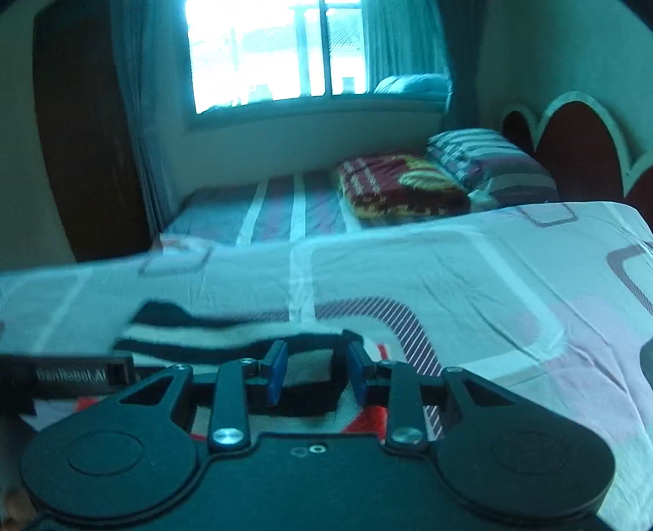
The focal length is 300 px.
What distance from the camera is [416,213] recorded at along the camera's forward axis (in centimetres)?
119.8

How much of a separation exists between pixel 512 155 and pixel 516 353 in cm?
137.9

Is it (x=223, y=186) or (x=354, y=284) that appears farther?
(x=223, y=186)

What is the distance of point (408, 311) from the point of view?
26.8 centimetres

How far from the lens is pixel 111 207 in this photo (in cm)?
163.7

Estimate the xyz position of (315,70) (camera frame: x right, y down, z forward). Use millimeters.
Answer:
(-35, -1311, 1592)

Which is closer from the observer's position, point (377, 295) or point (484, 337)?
point (484, 337)

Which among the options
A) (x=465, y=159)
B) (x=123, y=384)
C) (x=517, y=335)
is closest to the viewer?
(x=123, y=384)

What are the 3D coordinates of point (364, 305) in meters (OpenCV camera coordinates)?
(0.040, 0.025, 0.281)

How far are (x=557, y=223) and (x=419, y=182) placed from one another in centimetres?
91.8

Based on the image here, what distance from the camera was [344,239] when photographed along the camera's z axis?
389mm

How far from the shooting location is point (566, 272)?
0.896 ft

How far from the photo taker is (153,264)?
1.245ft

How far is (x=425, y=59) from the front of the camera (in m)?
2.028

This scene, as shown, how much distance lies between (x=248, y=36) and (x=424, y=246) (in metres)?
1.897

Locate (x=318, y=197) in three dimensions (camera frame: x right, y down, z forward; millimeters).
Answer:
(-13, -397, 1444)

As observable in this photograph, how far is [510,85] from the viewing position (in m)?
1.420

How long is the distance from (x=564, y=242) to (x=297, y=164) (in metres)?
1.619

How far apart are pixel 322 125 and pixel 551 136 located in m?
1.339

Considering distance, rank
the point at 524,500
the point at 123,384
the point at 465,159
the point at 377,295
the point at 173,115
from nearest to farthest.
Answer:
the point at 524,500 → the point at 123,384 → the point at 377,295 → the point at 465,159 → the point at 173,115

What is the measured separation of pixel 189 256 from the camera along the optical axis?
1.276 ft

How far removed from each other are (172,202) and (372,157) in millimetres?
1176
